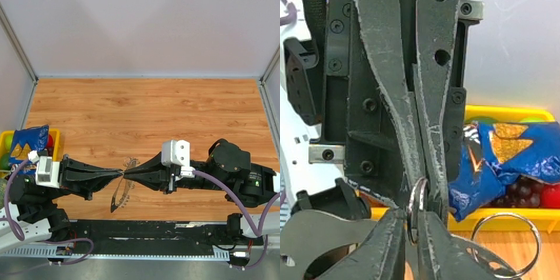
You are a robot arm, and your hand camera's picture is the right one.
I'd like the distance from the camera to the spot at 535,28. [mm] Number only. 738
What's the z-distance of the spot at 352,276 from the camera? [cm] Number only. 8.9
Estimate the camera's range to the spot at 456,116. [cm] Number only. 23.8
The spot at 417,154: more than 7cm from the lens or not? yes
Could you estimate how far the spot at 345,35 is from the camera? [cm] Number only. 21.7
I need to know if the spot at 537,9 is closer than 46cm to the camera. no
